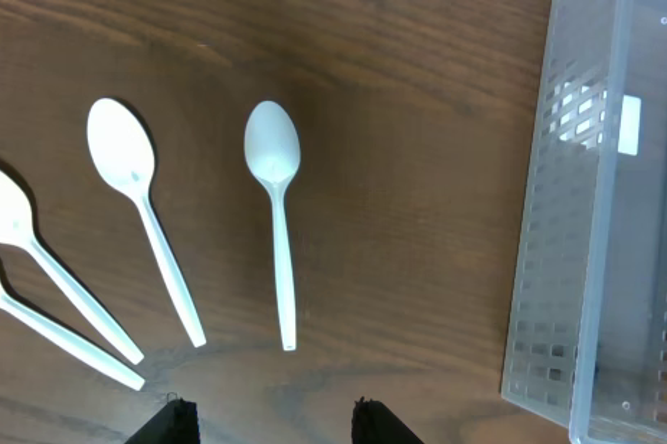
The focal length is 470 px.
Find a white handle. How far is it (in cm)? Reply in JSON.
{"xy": [69, 340], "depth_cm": 29.3}
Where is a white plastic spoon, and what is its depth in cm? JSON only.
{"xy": [117, 137], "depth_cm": 30.5}
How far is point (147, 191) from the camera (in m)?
0.306
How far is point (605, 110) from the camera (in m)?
0.249
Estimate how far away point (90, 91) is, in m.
0.314
